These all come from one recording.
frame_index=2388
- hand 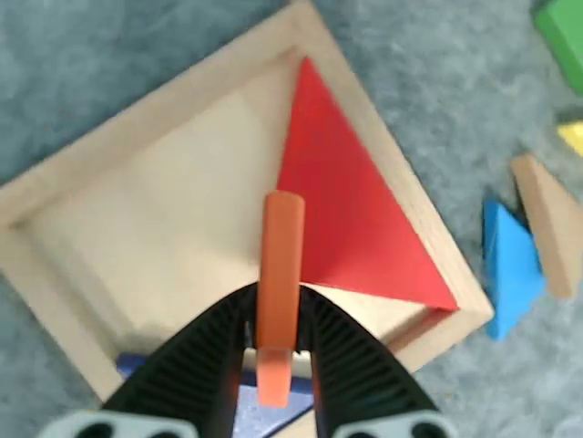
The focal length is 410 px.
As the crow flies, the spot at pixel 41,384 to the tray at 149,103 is 10 cm.
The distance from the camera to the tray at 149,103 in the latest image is 12 cm.
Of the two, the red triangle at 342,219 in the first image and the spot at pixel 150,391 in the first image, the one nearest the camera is the spot at pixel 150,391 in the first image.
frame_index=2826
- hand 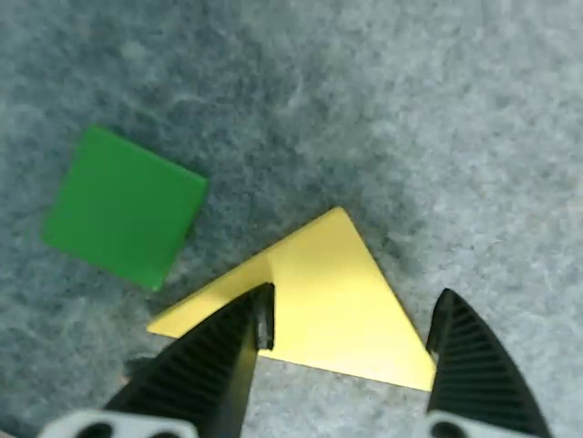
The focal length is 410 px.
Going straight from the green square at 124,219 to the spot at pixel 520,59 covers 13 cm.
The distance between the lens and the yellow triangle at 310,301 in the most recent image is 12 cm.
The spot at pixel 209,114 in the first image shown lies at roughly 13 cm from the camera.
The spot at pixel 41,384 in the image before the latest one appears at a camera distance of 13 cm.
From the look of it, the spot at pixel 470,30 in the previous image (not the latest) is 14 cm from the camera.
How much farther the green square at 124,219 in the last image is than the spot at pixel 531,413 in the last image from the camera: 4 cm.
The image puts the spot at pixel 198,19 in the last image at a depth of 12 cm.
